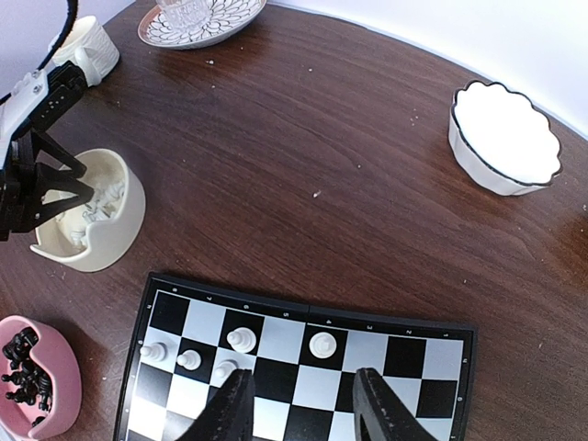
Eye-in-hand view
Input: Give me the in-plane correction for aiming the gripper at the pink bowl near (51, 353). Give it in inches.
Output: left 8.7 in, down 4.1 in
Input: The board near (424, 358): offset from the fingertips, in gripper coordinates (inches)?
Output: right 3.7 in, down 3.8 in, forward 3.4 in
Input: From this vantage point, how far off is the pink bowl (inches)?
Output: 7.8 in
